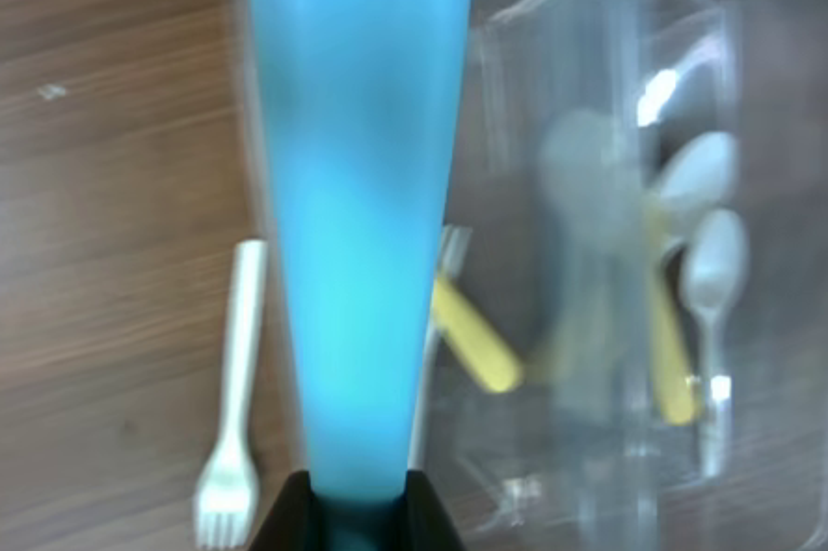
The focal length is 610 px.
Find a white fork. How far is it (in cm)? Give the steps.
Pixel: (227, 483)
Edges: (217, 548), (265, 258)
Size in the image = sqrt((265 - 217)^2 + (548 - 258)^2) = 294 px
Real size ≈ 15.9 cm
Depth = focal length * real size / size in the image = 610 * 15.9 / 294 = 33.0 cm
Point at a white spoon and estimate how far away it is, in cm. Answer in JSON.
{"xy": [717, 257], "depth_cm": 32.4}
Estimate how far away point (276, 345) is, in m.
0.309
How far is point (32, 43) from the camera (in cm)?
26.5
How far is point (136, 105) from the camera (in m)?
0.277
